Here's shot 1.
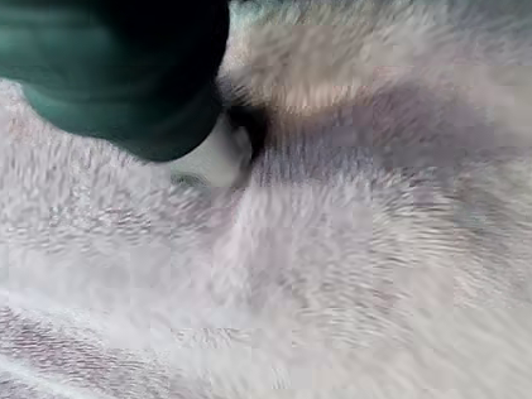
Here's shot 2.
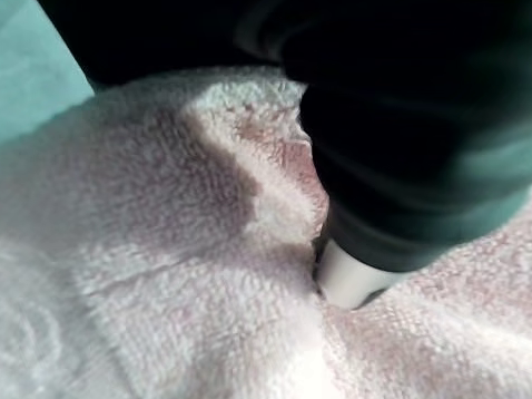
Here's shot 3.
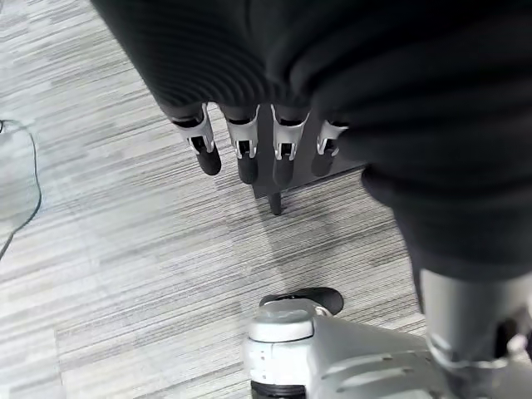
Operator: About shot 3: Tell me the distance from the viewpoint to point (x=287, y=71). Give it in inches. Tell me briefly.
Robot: It's 2.4 inches away.
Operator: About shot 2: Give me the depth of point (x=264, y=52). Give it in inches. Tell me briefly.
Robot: Its depth is about 2.9 inches.
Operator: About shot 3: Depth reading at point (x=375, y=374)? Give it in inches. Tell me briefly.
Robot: The camera is 6.0 inches from point (x=375, y=374).
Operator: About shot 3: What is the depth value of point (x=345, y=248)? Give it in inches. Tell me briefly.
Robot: About 23.7 inches.
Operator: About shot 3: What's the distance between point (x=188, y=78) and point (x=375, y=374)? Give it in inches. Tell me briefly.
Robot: It comes to 6.8 inches.
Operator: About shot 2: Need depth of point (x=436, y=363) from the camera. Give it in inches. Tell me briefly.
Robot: Depth: 3.7 inches.
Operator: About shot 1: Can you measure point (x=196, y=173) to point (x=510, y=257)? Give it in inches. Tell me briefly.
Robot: Around 2.9 inches, point to point.
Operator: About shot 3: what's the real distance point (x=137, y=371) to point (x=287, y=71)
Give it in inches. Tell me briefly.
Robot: Just about 26.1 inches.
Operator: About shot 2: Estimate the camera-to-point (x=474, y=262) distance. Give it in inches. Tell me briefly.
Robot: 4.0 inches or so.
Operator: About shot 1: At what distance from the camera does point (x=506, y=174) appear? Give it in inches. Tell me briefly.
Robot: Maybe 3.5 inches.
